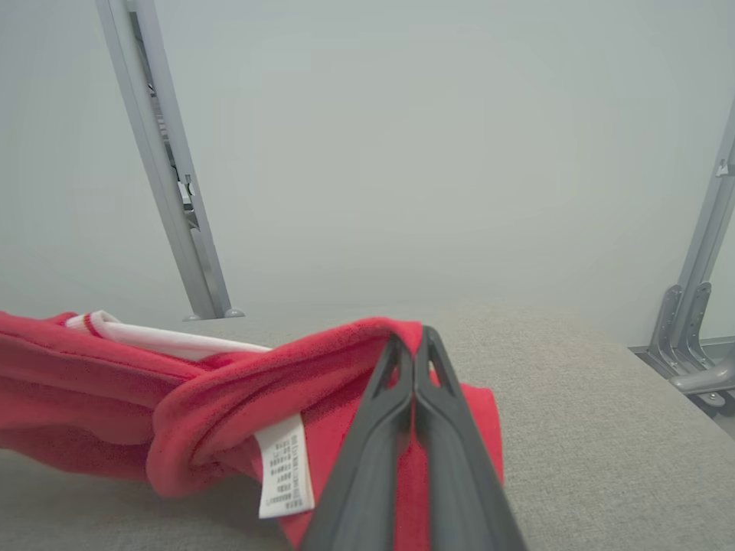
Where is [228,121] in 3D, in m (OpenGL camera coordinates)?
(-0.222, 0.247, -0.651)

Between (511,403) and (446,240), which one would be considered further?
(446,240)

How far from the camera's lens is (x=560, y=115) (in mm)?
626

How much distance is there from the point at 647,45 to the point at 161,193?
841mm

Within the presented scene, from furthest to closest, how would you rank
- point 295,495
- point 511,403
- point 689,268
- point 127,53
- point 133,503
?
point 689,268, point 127,53, point 511,403, point 133,503, point 295,495

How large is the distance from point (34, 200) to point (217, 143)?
325 millimetres

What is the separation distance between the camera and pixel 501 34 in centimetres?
59.0

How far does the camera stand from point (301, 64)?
0.618 meters

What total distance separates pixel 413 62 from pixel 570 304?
545mm

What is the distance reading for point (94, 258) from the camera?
0.724 meters

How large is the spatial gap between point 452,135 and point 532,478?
0.563 m

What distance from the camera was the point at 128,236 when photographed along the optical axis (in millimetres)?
711

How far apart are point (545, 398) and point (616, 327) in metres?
0.631

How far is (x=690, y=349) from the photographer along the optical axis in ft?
2.508

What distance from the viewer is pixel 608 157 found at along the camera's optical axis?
0.646m

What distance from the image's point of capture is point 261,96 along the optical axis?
63.6 centimetres

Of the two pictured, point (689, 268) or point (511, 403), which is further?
point (689, 268)

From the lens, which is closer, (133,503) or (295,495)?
(295,495)

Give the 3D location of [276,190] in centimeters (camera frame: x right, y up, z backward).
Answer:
(-15.6, 14.5, -68.9)

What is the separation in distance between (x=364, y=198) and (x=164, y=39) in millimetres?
374

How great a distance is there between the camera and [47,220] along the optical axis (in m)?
0.696

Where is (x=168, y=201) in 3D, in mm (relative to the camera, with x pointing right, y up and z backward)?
(-339, 125, -694)

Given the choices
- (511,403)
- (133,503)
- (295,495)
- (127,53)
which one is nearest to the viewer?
(295,495)
